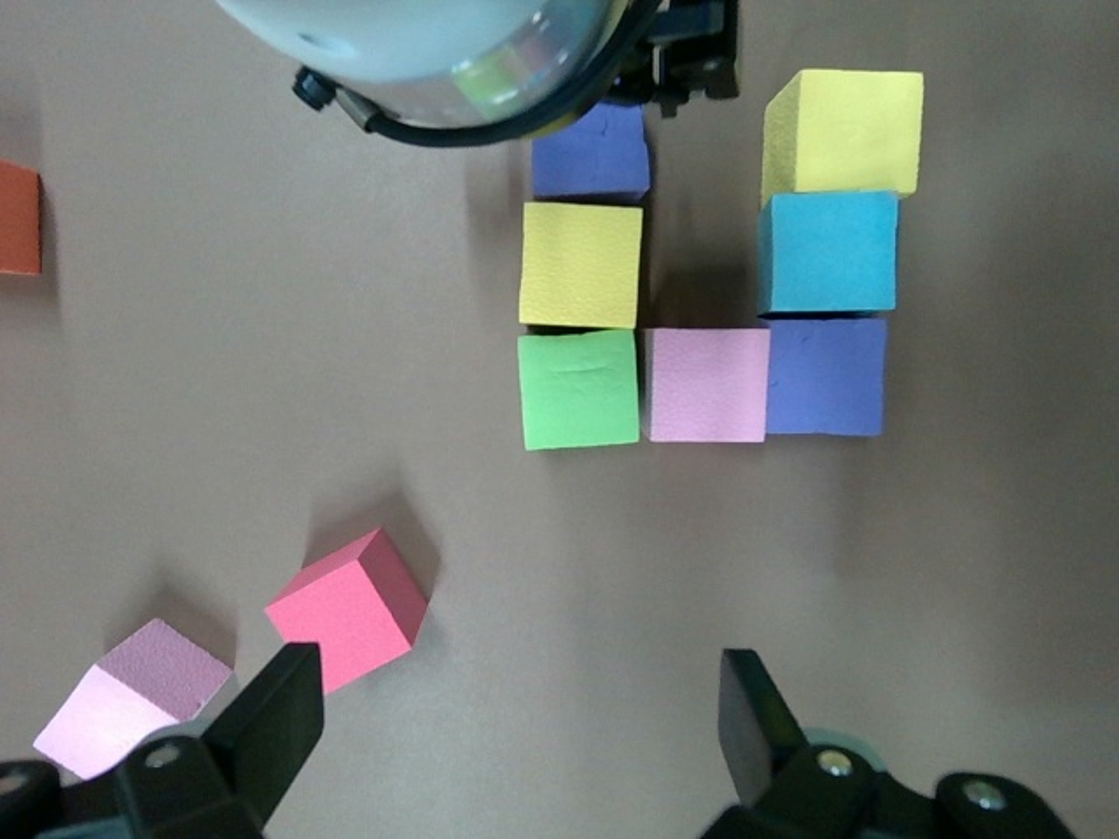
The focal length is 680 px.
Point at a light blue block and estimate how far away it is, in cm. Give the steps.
Position in the image: (826, 243)
Opposite edges: (828, 193), (828, 312)
Span in the image = 312 − 193 = 119 px
Physical span ≈ 5.9 cm
Distance from the camera = focal length × physical span / span in the image = 680 × 5.9 / 119 = 33.7 cm
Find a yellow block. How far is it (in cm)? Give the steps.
Position in the image: (841, 126)
Opposite edges: (764, 138), (920, 138)
Span in the image = 920 − 764 = 156 px
Physical span ≈ 7.9 cm
Distance from the camera = focal length × physical span / span in the image = 680 × 7.9 / 156 = 34.4 cm
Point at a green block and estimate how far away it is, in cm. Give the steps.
Position in the image: (577, 376)
Opposite edges: (521, 393), (637, 386)
Span in the image = √((637 − 521)² + (393 − 386)²) = 116 px
Physical span ≈ 6.1 cm
Distance from the camera = focal length × physical span / span in the image = 680 × 6.1 / 116 = 35.8 cm
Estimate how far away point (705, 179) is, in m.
0.393
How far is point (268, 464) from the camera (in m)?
0.417
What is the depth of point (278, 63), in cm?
38.1
